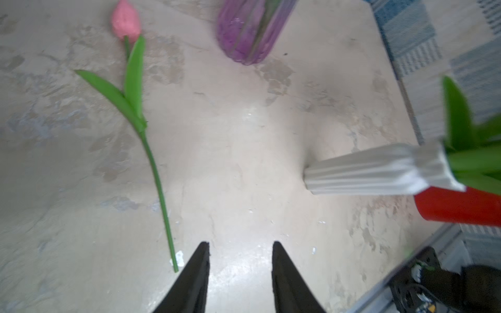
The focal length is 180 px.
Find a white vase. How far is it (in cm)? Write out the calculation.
Location: (399, 168)
Endpoints: (382, 146), (385, 194)
Apparent size = sqrt((385 - 382)**2 + (194 - 146)**2) = 48 px
True size ~ 5.7 cm
Distance = focal length * true size / apparent size = 180 * 5.7 / 48 = 21.4 cm
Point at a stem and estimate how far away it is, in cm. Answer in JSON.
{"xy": [141, 134], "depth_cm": 22.9}
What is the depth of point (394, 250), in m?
0.40
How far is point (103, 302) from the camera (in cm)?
18.4
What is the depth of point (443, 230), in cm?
50.3
